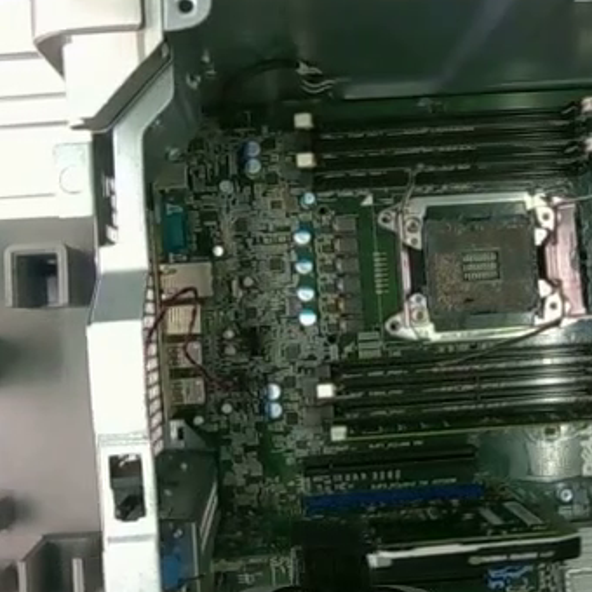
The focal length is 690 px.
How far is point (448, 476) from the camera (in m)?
0.355
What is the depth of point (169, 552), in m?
0.236
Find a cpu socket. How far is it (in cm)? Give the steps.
Pixel: (488, 258)
Edge pixels: (399, 271), (576, 260)
Apparent size = √((576 - 399)² + (271 - 260)²) = 177 px
True size ≈ 9.1 cm
Distance from the camera = focal length · true size / apparent size = 690 · 9.1 / 177 = 35.5 cm
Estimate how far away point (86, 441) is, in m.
0.366
